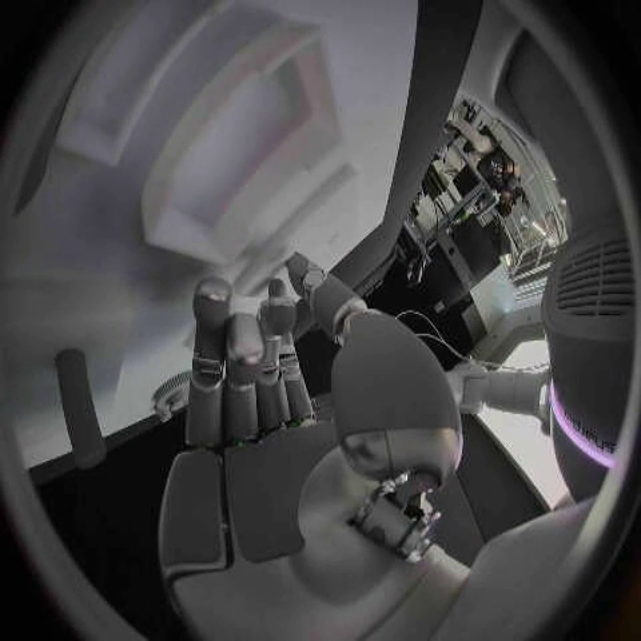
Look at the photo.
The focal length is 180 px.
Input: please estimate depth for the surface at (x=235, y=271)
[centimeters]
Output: 11.3
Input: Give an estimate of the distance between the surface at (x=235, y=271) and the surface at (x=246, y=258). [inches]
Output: 0.4
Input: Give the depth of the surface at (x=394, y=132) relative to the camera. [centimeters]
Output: 9.5
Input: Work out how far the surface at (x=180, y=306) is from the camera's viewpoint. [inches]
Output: 3.8
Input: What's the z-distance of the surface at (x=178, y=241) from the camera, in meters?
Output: 0.064
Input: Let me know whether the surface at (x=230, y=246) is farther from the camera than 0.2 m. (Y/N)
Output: N
